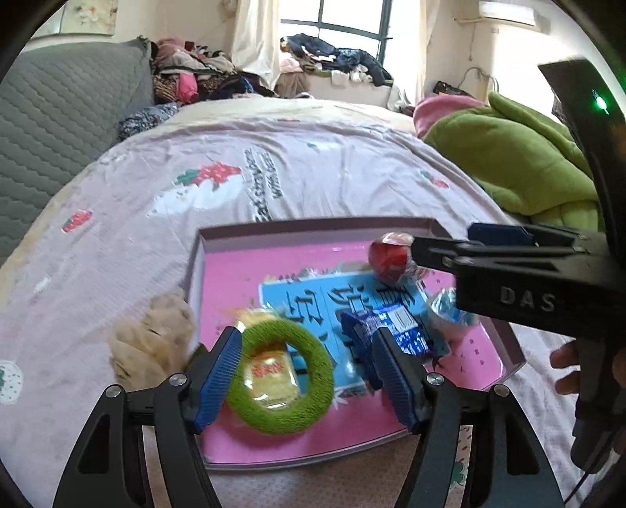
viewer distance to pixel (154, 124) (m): 0.742
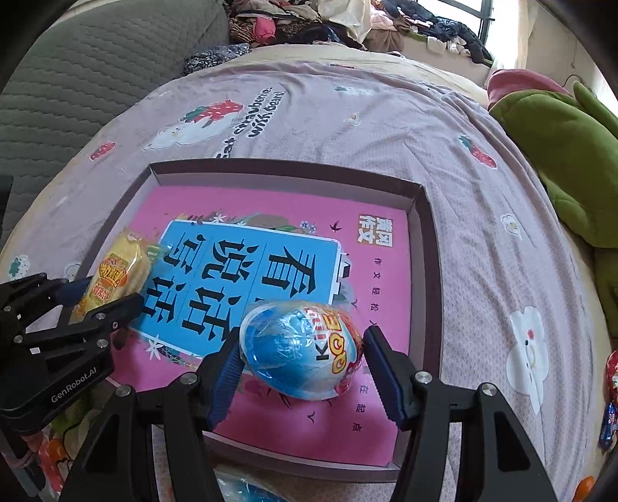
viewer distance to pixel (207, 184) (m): 0.225
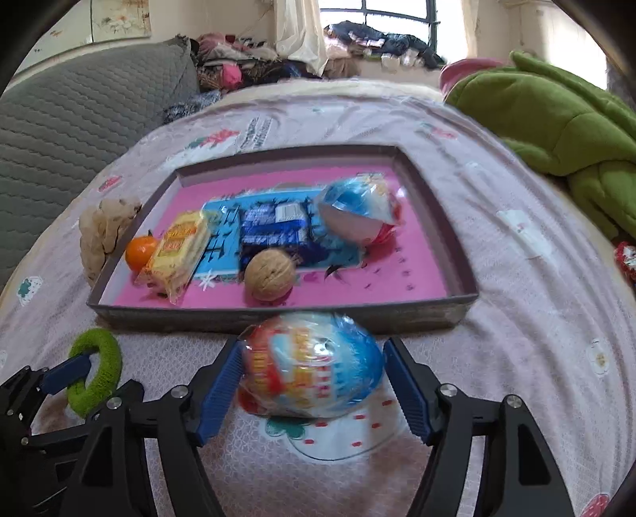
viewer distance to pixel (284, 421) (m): 0.110
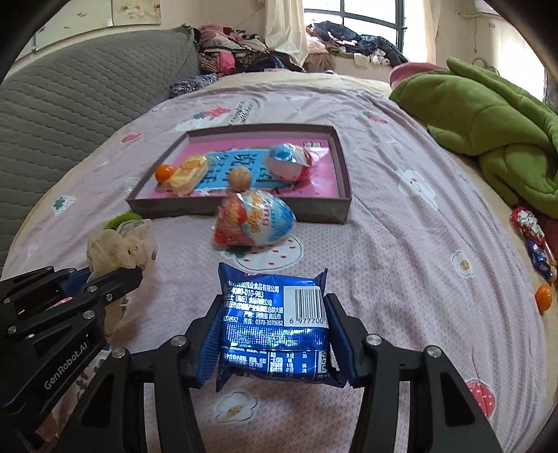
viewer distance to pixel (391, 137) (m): 0.383
